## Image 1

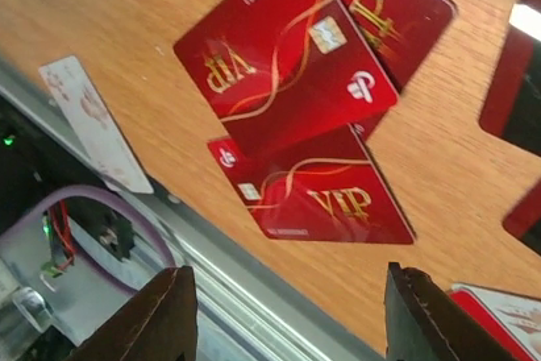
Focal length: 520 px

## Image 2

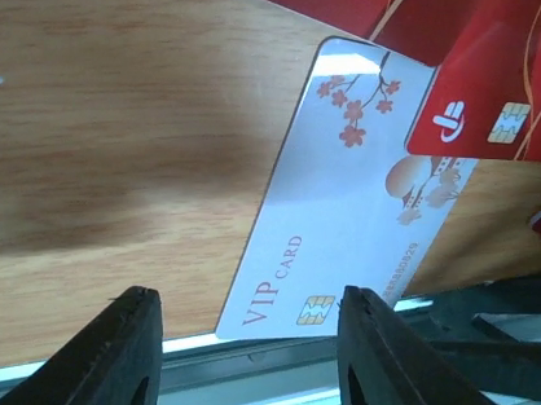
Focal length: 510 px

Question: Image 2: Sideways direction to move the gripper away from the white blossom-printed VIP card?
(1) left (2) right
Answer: 1

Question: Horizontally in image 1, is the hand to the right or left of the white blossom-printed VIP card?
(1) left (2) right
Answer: 2

